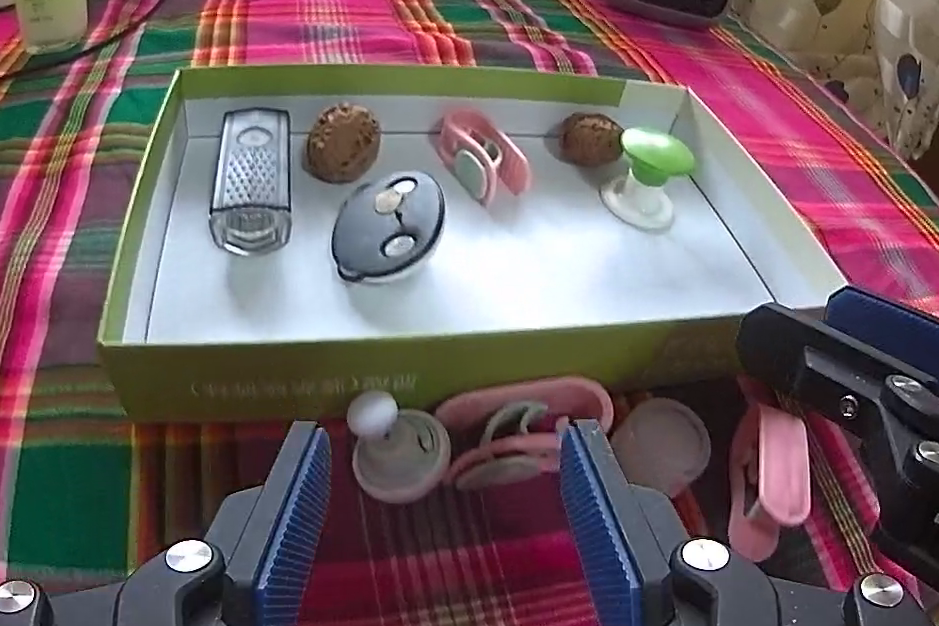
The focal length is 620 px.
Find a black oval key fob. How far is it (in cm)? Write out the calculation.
Location: (391, 220)
Edges: (334, 226), (442, 226)
Size in pixels = 442 − 334 = 108 px
True size ≈ 3.7 cm
Depth = focal length × true size / size in pixels = 620 × 3.7 / 108 = 21.2 cm
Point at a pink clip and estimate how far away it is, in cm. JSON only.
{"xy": [769, 459], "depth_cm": 15.1}
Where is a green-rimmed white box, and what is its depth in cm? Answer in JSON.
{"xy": [541, 283], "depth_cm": 21.7}
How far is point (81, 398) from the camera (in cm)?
15.7
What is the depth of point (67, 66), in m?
0.289
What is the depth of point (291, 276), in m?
0.202
